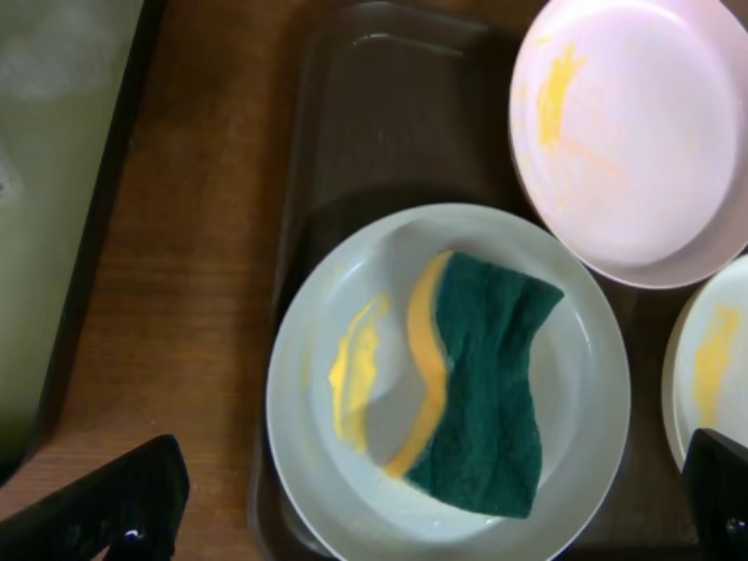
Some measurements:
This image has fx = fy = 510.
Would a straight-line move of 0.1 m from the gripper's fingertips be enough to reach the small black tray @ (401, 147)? no
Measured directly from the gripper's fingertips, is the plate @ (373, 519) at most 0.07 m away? no
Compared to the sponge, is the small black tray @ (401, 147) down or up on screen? up
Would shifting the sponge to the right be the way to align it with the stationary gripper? no
